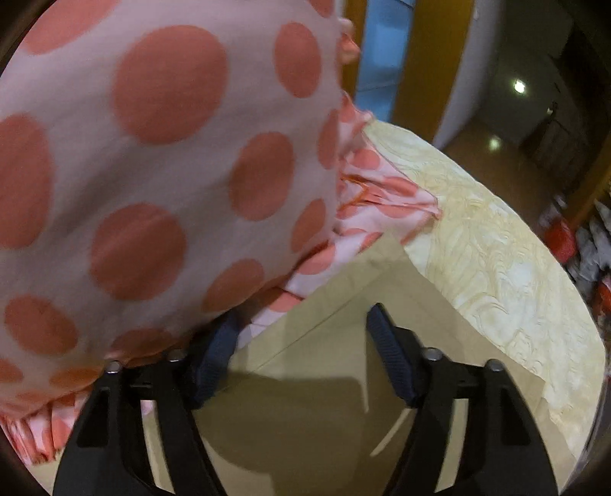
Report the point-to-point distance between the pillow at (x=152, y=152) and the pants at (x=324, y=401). 11.0 centimetres
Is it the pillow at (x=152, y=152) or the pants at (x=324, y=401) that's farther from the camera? the pants
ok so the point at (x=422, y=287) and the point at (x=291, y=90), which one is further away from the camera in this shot the point at (x=422, y=287)
